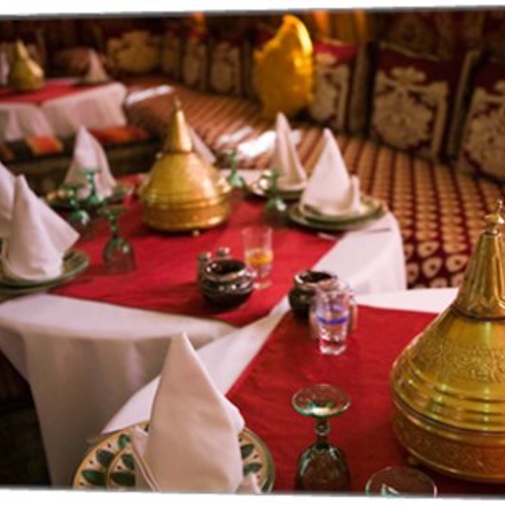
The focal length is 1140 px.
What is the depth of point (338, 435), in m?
1.672
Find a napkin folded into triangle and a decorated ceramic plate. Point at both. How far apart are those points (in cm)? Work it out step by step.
Napkin folded into triangle: pixel (190, 431), depth ≈ 152.8 cm
Decorated ceramic plate: pixel (123, 462), depth ≈ 156.7 cm
Difference across the image ≈ 10.9 cm
Depth difference = 156.7 − 152.8 = 3.9 cm
Total distance = √(difference across the image² + depth difference²) = √(10.9² + 3.9²) = 11.6 cm
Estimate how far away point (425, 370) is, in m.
1.556
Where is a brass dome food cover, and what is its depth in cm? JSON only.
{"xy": [484, 383], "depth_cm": 151.1}
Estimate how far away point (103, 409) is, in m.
2.179
